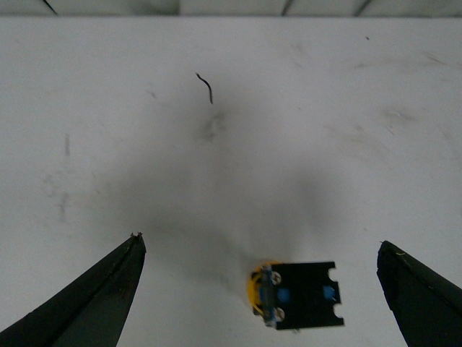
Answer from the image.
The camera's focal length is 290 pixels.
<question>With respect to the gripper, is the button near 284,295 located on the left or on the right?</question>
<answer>Measured against the claw, the button near 284,295 lies right.</answer>
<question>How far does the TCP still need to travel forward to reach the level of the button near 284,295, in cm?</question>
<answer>Moving straight along its axis, the tool tip reaches the level of the button near 284,295 after 1.1 centimeters.</answer>
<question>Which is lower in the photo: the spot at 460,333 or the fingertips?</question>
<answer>The spot at 460,333 is lower in the photo.</answer>
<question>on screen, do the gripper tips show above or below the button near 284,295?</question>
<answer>In the photo, the gripper tips are above the button near 284,295.</answer>
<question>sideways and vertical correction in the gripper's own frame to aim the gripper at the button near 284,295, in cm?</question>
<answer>Aligning the claw with the button near 284,295 in the gripper's own frame takes 1.6 centimeters right and 4.5 centimeters down.</answer>
